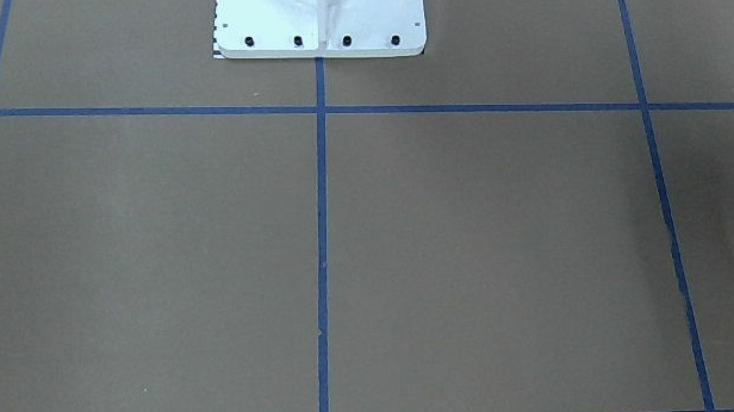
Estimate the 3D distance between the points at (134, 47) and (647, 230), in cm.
66.2
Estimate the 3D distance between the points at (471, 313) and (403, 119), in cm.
27.1
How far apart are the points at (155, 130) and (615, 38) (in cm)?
59.5
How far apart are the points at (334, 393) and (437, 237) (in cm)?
22.0
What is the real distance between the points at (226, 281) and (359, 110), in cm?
28.0
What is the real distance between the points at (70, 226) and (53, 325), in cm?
12.1
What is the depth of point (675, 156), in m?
1.00
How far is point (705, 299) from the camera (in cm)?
91.8
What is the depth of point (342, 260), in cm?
91.6
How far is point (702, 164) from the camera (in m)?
0.99
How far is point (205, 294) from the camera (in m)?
0.89
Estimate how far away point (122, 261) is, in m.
0.90
